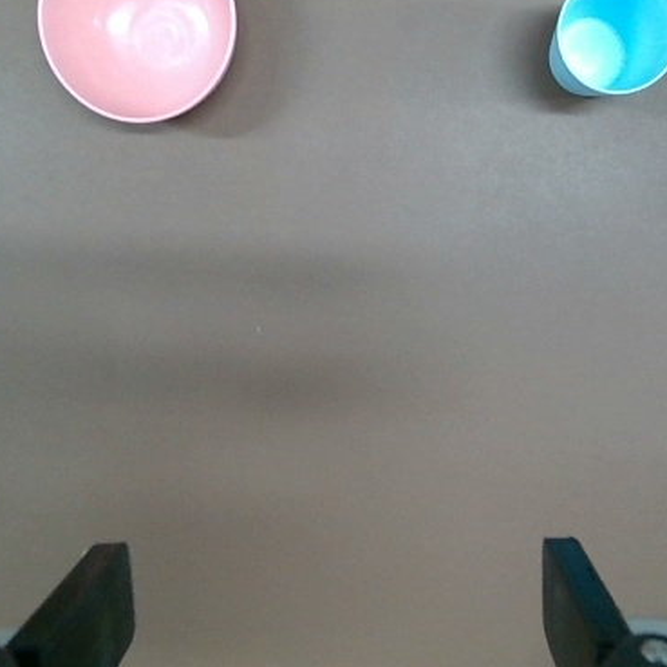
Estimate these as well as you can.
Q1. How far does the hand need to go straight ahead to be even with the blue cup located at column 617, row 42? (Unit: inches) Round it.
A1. 14 inches

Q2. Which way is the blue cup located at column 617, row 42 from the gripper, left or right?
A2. right

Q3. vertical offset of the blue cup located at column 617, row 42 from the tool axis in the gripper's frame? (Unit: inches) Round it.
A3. 8 inches up

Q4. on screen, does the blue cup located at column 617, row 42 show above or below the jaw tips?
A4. above

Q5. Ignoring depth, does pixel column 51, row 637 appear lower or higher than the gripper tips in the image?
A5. lower

